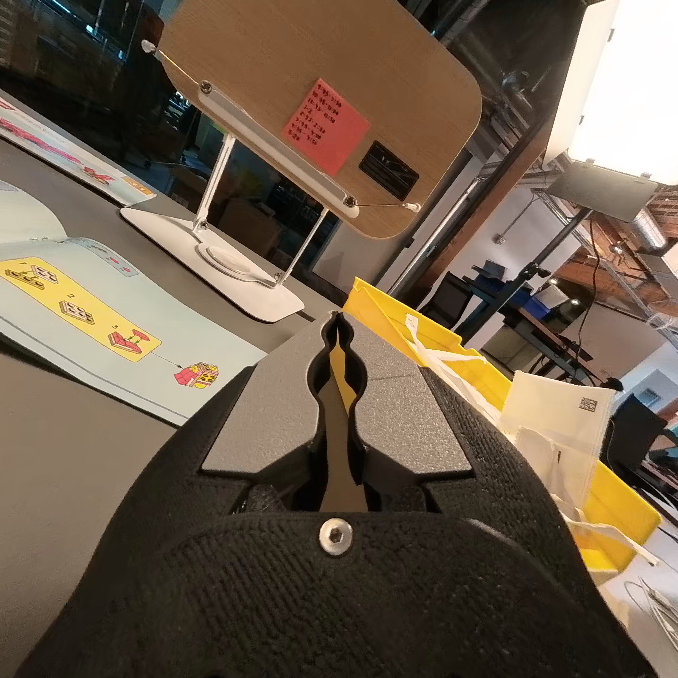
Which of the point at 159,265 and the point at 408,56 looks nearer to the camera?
the point at 159,265

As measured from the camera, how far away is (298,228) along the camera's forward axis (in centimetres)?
395.7

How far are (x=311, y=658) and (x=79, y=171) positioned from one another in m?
0.502

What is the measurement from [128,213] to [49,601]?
374 millimetres

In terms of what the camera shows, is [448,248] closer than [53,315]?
No

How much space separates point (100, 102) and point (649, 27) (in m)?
4.338

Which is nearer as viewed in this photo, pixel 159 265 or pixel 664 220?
pixel 159 265

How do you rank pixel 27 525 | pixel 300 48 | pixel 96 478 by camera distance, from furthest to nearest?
pixel 300 48
pixel 96 478
pixel 27 525

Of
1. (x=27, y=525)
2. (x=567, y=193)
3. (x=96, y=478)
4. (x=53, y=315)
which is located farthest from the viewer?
(x=567, y=193)

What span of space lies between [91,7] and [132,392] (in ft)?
15.580

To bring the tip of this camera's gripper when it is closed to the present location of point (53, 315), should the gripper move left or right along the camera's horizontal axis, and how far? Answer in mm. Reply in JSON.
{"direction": "left", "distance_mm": 165}

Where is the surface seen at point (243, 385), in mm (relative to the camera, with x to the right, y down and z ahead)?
(-30, 14, 89)

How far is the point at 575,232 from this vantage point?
4690 millimetres

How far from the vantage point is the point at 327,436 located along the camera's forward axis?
24.1cm

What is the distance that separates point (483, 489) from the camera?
61mm

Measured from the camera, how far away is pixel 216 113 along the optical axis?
0.316 metres

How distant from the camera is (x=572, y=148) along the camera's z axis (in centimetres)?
60.4

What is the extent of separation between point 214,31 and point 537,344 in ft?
8.023

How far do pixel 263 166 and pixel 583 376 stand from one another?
409.5cm

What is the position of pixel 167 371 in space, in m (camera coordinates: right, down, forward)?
(-0.115, 0.022, 0.191)

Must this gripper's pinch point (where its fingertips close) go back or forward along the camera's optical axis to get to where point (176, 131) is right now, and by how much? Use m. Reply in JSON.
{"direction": "forward", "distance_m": 3.275}

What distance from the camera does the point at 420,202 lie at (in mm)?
367

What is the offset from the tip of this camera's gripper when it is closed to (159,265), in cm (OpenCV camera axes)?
(-18.6, -6.3, 14.1)

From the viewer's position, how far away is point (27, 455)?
11.5 centimetres

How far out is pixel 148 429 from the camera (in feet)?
0.502

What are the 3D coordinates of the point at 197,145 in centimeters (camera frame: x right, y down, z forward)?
(-188.2, -257.9, 379.5)

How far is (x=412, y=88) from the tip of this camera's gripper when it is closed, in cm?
36.1
